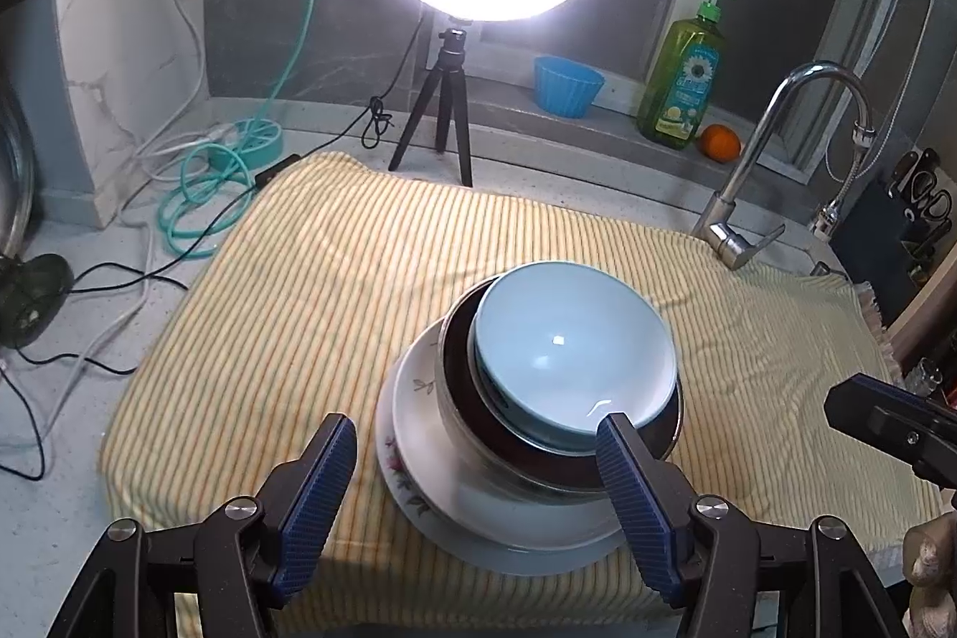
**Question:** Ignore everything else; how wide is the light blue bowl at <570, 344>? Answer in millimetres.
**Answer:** roughly 107 mm

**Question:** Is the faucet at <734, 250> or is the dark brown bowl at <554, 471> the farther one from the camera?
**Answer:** the faucet

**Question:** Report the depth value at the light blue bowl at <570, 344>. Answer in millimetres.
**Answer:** roughly 221 mm

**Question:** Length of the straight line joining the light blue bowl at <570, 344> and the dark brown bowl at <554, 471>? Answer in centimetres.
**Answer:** roughly 7 cm

